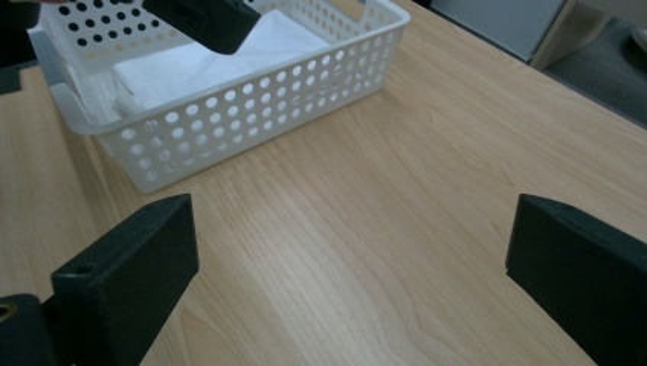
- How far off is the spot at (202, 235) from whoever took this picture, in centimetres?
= 25.5
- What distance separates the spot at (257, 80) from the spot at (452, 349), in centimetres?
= 23.2
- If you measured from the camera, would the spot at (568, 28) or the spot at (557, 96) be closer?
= spot at (557, 96)
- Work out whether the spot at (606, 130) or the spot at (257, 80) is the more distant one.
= spot at (606, 130)
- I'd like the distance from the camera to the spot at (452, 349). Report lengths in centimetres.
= 21.3
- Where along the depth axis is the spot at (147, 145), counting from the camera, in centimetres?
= 23.5
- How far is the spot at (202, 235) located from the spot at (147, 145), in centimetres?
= 7.7
